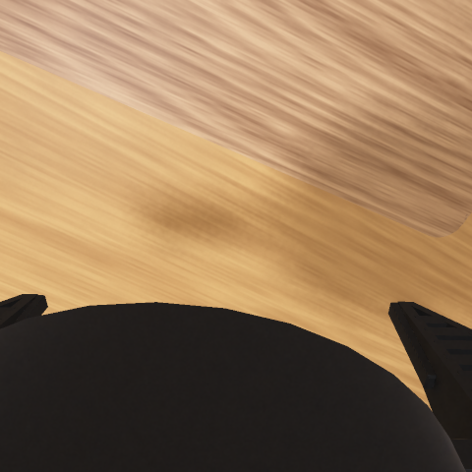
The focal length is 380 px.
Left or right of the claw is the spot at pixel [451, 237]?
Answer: right
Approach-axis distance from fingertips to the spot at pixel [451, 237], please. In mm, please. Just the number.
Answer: 76
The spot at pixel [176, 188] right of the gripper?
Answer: no
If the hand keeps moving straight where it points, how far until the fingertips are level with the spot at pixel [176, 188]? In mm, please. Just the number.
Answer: 71
